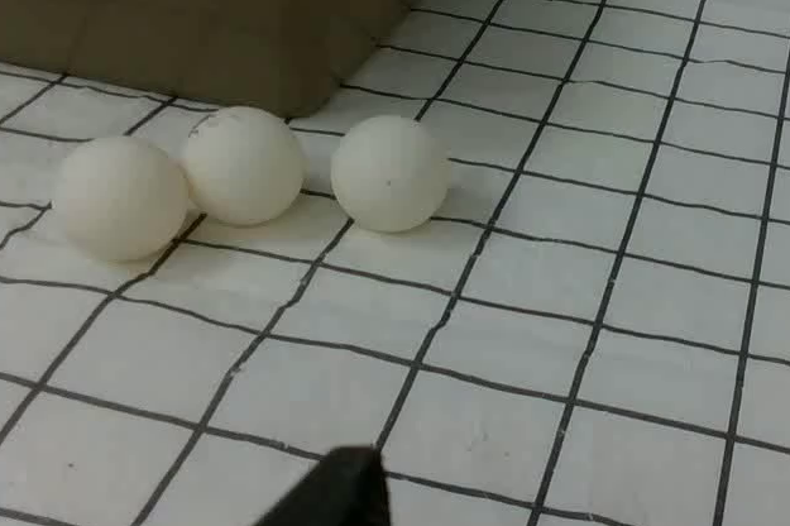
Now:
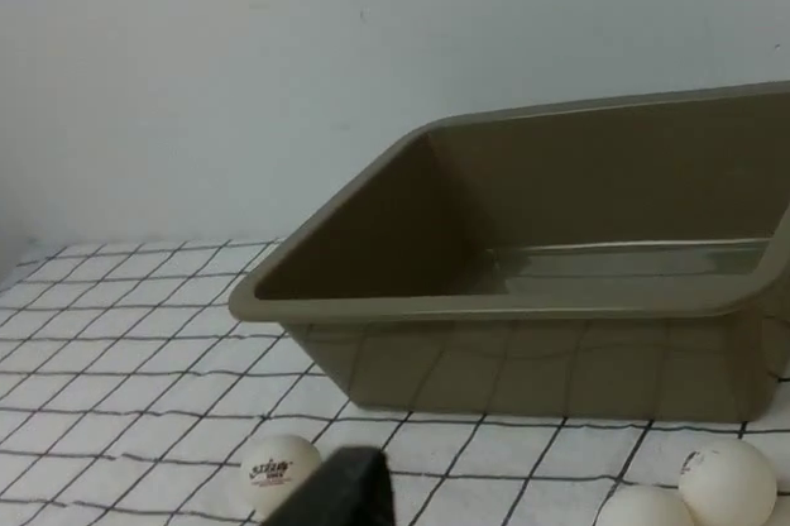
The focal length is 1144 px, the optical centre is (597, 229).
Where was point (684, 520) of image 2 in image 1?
[177, 190]
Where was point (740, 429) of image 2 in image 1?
[280, 123]
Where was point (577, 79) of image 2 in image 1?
out of view
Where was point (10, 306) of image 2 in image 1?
out of view
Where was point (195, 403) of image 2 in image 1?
out of view
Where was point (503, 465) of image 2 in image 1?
out of view
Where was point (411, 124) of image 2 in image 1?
out of view
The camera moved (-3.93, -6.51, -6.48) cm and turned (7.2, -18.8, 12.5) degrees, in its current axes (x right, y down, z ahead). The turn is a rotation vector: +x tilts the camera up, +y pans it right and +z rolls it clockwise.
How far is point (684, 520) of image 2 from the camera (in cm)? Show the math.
Same point in image 1: (177, 190)
Lens distortion: small
Without the rotation = (177, 190) rotated by (-7.2, 18.8, -12.5) degrees = (583, 380)
Shift in y = 380 - 520 = -140 px
Pixels from centre = 380 - 229 = 151 px
Depth = (focal length * move down - pixels from centre * move ahead) / shift = (1144 * (-6.51) - 151 * (-6.48)) / (-140) = (-7447.44 - (-978.48)) / (-140) = -6468.96 / (-140) = 46.2 cm
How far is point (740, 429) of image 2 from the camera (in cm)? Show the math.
Same point in image 1: (280, 123)
Lens distortion: small
Without the rotation = (280, 123) rotated by (-7.2, 18.8, -12.5) degrees = (662, 297)
Shift in y = 297 - 429 = -132 px
Pixels from centre = 297 - 229 = 68 px
Depth = (focal length * move down - pixels from centre * move ahead) / shift = (1144 * (-6.51) - 68 * (-6.48)) / (-132) = (-7447.44 - (-440.64)) / (-132) = -7006.8 / (-132) = 53.1 cm
